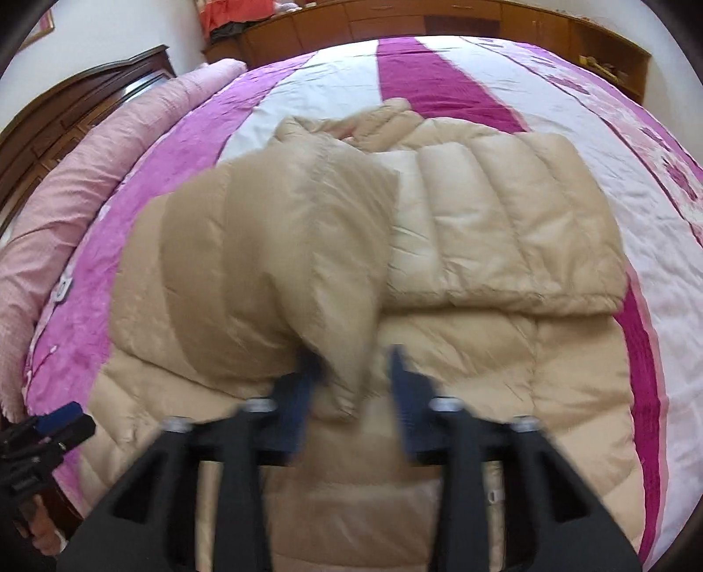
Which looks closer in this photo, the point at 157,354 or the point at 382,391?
the point at 382,391

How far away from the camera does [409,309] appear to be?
148 mm

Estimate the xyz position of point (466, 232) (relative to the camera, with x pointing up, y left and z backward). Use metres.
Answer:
(0.031, -0.066, -0.142)

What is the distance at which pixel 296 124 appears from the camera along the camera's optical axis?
288 millimetres

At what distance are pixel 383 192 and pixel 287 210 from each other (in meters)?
0.061

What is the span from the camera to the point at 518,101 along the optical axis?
291 mm

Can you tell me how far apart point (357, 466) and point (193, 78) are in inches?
52.73

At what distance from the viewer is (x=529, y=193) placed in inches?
5.49

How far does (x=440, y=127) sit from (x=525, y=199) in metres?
0.138

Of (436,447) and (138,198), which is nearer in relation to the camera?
(436,447)

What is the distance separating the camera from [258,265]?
0.109m

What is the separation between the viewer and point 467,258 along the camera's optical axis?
13.5 cm

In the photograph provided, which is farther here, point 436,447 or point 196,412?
point 196,412

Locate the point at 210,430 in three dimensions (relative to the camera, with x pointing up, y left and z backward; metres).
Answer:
(-0.044, 0.043, -0.068)

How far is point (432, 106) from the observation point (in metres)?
0.313

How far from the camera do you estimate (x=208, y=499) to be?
0.339ft
